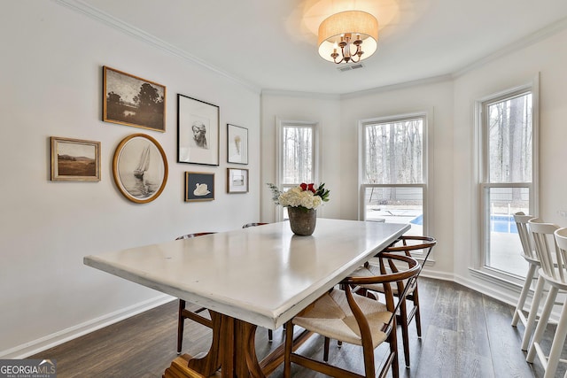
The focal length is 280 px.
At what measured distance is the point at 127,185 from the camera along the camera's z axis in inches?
98.5

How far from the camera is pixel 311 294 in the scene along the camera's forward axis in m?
0.93

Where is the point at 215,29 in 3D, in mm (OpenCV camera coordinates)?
(-620, -1459, 2559)

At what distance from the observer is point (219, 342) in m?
1.28

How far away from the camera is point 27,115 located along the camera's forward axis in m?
1.93

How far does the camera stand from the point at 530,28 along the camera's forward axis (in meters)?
2.54

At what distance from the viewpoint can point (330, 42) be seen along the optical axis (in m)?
2.41

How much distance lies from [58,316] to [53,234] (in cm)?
61

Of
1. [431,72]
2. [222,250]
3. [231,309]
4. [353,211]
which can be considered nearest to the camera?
[231,309]

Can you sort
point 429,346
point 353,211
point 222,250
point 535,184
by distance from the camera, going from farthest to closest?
1. point 353,211
2. point 535,184
3. point 429,346
4. point 222,250

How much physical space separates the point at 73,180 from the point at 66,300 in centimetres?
91

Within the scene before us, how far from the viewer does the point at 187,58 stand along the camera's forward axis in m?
3.03

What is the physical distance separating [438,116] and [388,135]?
67 centimetres

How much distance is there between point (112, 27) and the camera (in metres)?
2.39

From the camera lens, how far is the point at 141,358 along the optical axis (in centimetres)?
192

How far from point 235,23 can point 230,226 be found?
2268 mm

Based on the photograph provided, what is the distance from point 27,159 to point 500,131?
14.2ft

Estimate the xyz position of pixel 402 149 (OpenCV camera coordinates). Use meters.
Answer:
(1.69, -0.57, 3.97)

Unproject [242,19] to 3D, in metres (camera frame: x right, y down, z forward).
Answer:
(-0.35, -1.46, 2.41)

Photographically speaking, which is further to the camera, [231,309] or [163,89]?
[163,89]

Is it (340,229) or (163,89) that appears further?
(163,89)

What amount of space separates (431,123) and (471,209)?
1.22m

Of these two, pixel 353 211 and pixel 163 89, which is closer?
pixel 163 89
